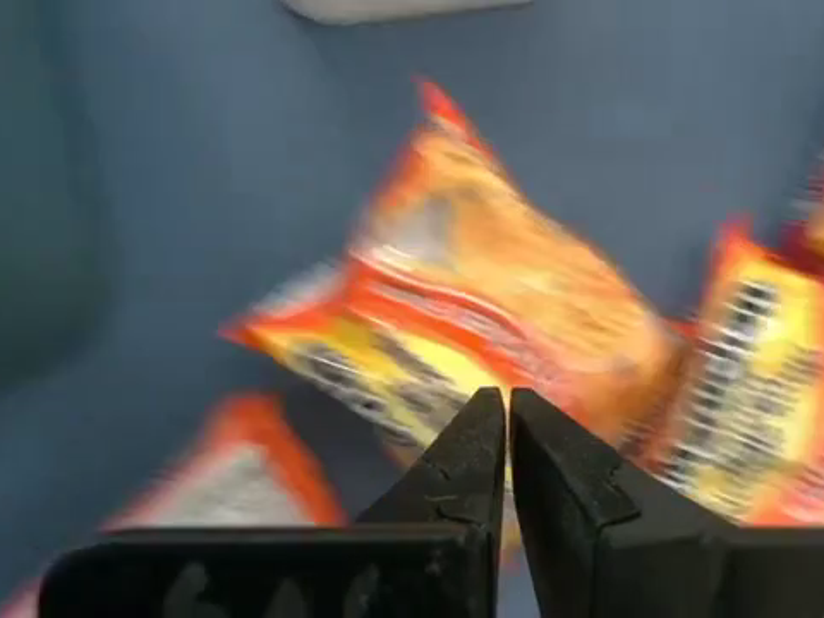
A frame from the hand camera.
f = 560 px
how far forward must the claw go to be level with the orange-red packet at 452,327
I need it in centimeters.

6.8 centimeters

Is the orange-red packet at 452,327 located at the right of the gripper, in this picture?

nope

